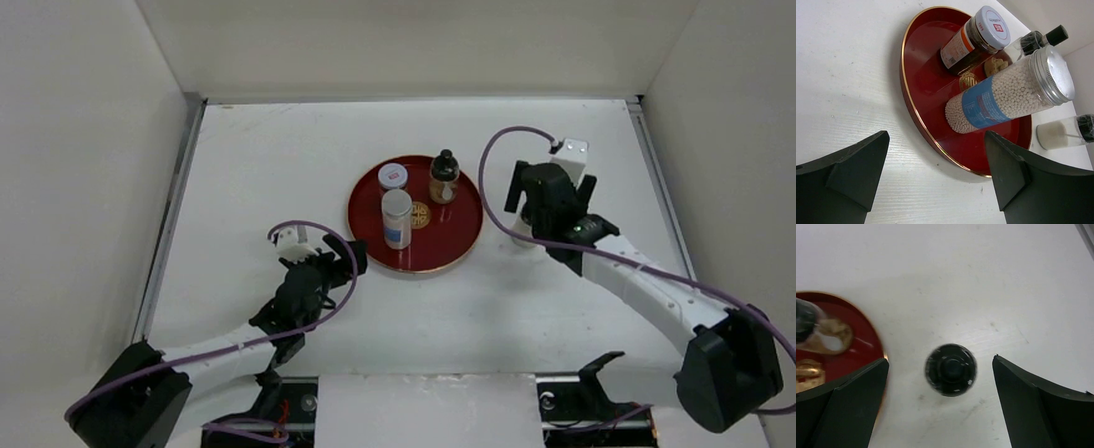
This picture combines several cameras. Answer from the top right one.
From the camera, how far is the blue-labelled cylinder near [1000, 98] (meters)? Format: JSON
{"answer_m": 0.194}

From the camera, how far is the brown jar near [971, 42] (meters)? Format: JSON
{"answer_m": 0.246}

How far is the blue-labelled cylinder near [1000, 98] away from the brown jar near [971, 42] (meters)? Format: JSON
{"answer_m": 0.099}

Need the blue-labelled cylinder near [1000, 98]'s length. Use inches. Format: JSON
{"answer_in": 6.1}

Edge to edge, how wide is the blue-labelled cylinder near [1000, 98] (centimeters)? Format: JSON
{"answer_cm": 5.4}

